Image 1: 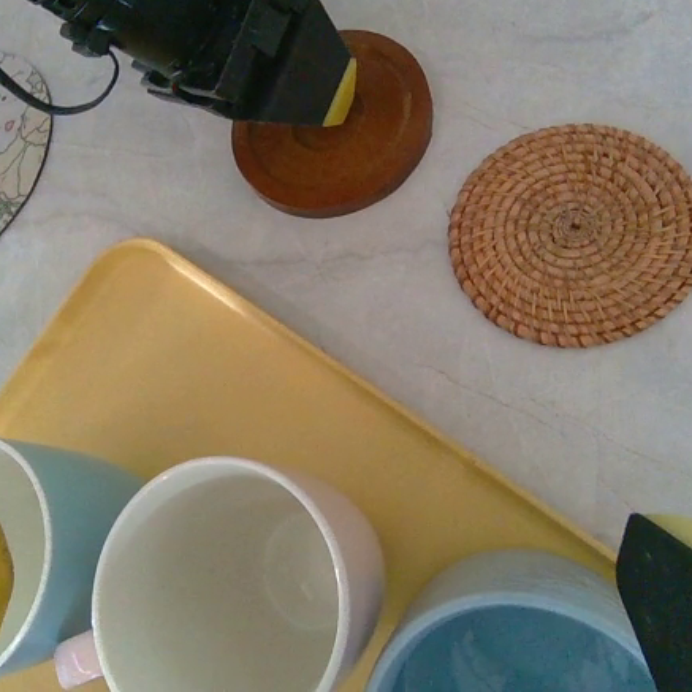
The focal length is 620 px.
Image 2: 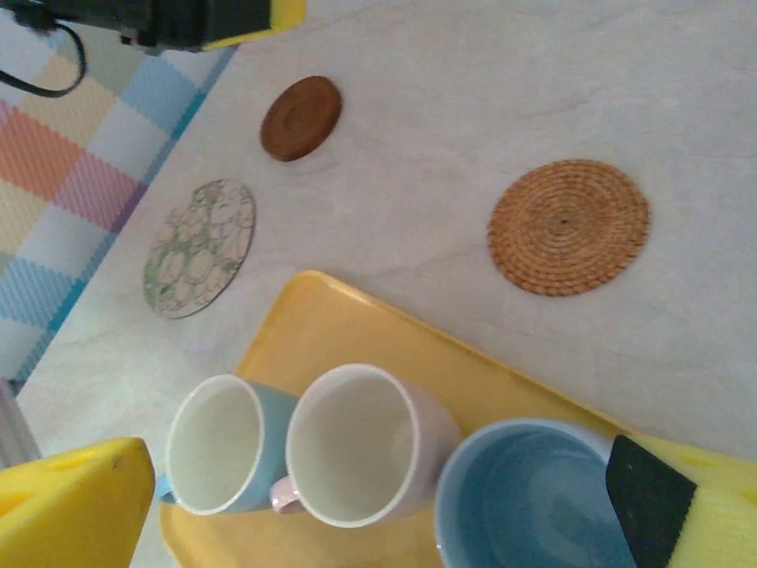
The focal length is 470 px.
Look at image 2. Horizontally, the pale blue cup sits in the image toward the left.
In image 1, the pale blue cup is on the right.
